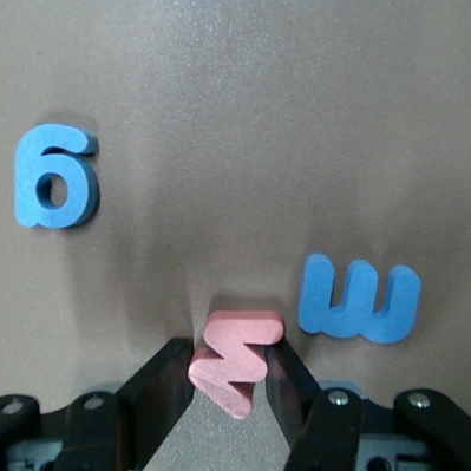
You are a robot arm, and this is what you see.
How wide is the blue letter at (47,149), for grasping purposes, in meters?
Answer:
0.024 m.
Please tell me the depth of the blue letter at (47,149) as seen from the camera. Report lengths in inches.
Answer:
5.6 in.
